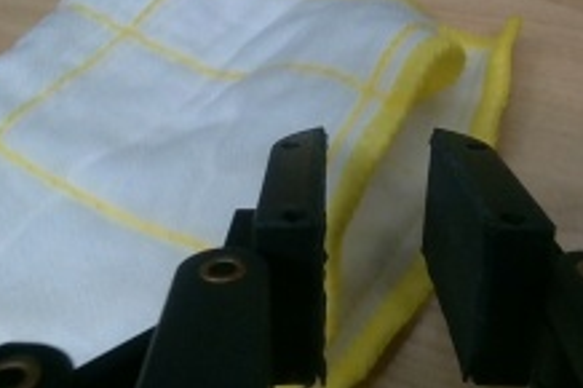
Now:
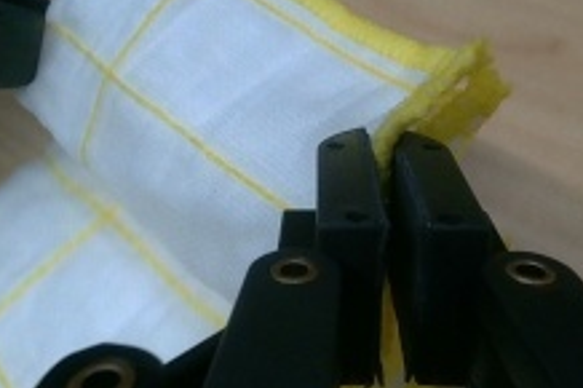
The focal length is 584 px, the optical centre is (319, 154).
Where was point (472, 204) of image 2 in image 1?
on the gripper
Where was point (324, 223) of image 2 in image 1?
on the gripper
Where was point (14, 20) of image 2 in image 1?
moved
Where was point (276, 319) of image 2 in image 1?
on the gripper
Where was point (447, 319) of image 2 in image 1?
on the gripper
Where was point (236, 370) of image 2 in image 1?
on the gripper
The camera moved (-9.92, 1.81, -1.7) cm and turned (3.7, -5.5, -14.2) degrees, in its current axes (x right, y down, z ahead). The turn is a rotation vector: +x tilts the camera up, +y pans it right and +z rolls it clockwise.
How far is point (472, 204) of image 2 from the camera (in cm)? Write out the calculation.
In image 1: it moves with the camera, so can't triangulate
Depth by eye ≈ 7.8 cm
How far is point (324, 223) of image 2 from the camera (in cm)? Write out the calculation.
In image 1: it moves with the camera, so can't triangulate
Depth by eye ≈ 7.5 cm
